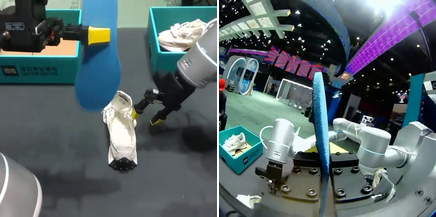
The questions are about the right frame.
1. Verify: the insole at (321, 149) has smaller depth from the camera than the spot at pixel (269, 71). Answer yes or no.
Yes
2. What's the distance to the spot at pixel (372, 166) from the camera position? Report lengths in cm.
Depth: 30.0 cm.
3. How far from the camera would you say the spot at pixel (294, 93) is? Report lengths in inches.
Depth: 283.1 in.
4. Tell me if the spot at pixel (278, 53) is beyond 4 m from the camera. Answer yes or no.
Yes
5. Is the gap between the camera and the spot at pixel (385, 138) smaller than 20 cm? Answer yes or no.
No
